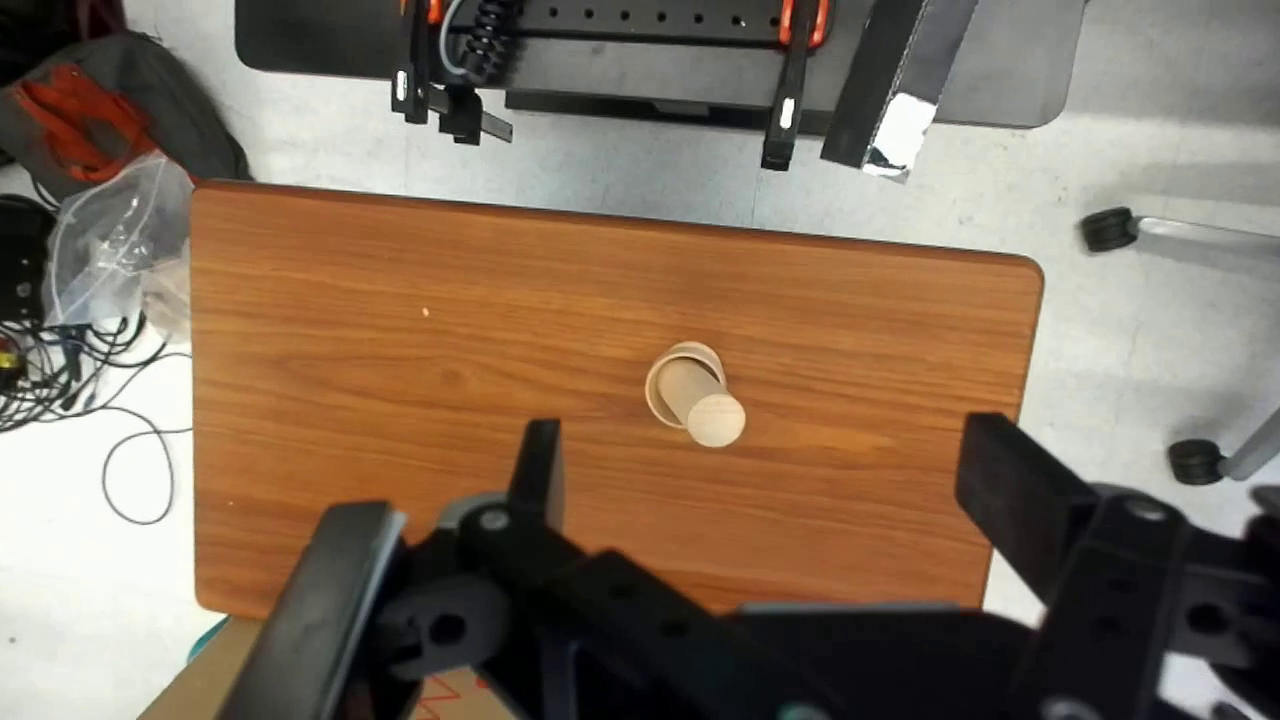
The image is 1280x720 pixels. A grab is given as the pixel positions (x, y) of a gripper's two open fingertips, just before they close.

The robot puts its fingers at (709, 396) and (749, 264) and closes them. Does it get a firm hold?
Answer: No

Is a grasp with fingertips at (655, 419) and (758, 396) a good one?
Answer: Yes

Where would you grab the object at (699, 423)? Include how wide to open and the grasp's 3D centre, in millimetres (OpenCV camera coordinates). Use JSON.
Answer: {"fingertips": [[686, 350], [700, 461]], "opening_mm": 64, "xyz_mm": [31, 26, 414]}

